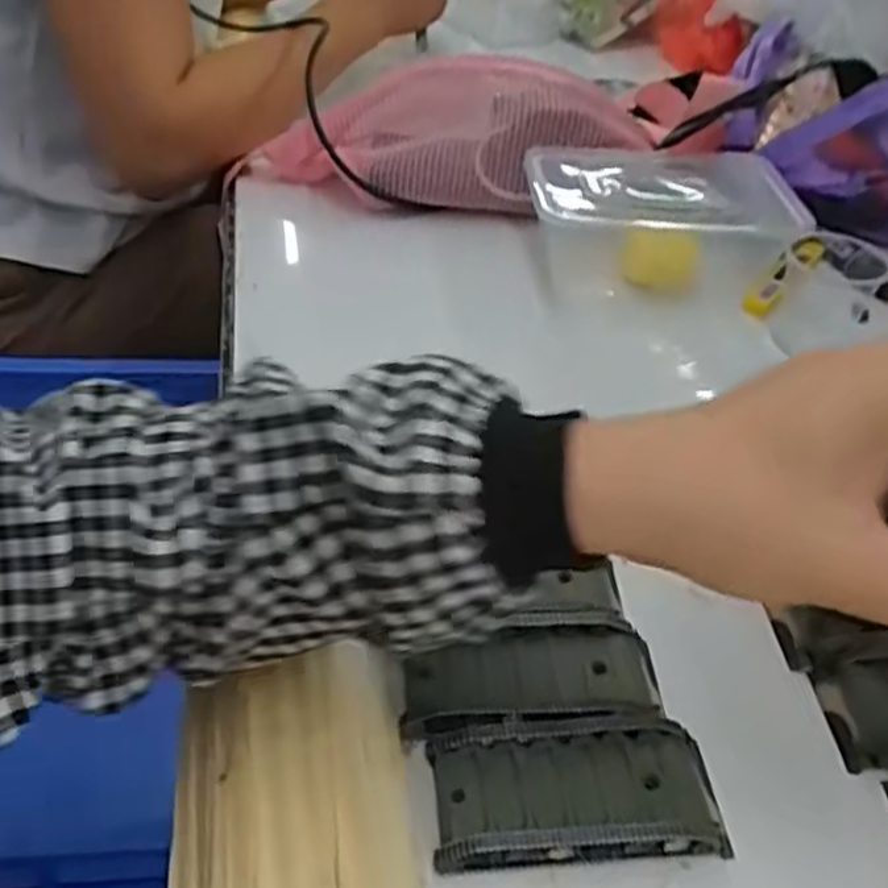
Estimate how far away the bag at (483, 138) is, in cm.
62.9
